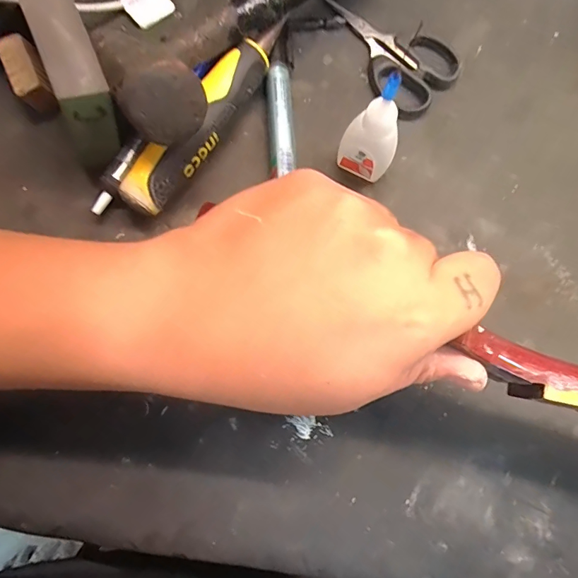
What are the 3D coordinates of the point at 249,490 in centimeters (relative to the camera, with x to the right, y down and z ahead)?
(-2.3, 11.8, 24.4)

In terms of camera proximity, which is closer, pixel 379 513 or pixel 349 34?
pixel 379 513

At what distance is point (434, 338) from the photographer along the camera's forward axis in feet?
0.51

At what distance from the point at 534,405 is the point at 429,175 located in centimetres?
16.5

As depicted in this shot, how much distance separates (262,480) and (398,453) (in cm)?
8.4

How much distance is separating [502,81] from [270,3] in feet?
0.57

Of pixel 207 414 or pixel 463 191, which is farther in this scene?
pixel 463 191

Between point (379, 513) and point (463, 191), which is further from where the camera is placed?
point (463, 191)

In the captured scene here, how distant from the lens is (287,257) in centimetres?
15.6

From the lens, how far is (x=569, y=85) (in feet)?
1.00

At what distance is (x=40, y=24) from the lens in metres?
0.21

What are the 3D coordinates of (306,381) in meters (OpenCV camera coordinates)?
(0.006, 0.035, 0.156)

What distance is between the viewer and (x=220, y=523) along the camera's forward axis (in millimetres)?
240

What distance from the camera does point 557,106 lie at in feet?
0.99

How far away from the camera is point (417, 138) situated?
294 mm

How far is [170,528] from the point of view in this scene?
238 mm

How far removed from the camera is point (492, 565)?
244 mm

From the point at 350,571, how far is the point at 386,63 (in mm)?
328

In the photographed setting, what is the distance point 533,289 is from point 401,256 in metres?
0.17

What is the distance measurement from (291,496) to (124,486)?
97 millimetres

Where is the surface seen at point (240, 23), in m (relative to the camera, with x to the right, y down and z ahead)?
(-0.029, -0.159, 0.250)
